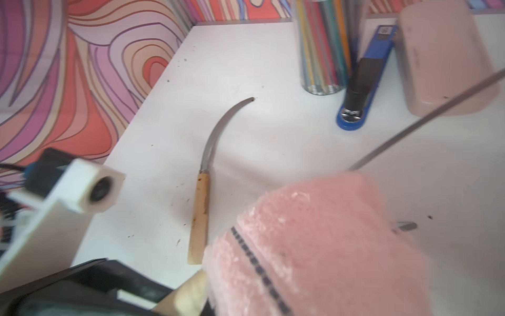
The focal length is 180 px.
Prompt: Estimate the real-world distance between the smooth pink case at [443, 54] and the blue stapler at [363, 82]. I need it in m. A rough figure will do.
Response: 0.10 m

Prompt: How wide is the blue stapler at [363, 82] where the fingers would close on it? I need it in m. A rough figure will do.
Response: 0.03 m

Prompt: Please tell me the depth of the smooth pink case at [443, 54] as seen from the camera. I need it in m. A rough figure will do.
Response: 0.22 m

